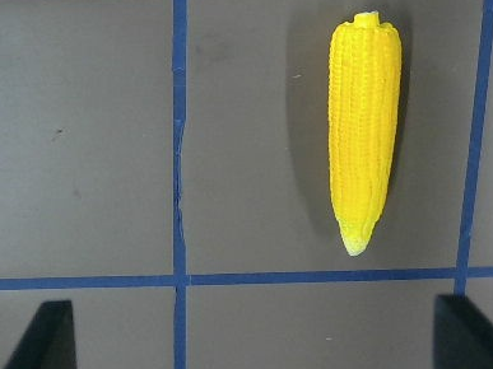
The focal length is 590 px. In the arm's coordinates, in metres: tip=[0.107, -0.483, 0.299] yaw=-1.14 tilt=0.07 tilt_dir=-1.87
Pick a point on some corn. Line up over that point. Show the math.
Corn: pixel (366, 48)
Where the gripper would land: (204, 115)
Error right in the picture ≈ 0.112 m
Error up in the picture ≈ 0.051 m
Picture right, in the arm's axes = (cos(yaw), sin(yaw)) = (cos(-1.14), sin(-1.14)) = (0.418, -0.909)
Picture up, in the arm's axes = (-sin(yaw), cos(yaw)) = (0.909, 0.418)
Move = error right × picture right + error up × picture up = 0.112 × (0.418, -0.909) + 0.051 × (0.909, 0.418) = (0.093, -0.080) m
New position = tip + move = (0.107, -0.483) + (0.093, -0.080) = (0.200, -0.563) m
Distance to move = √(0.093² + (-0.080)²) = 0.123 m
Lined up already (within 0.02 m)? 0.123 ≥ 0.02, so no
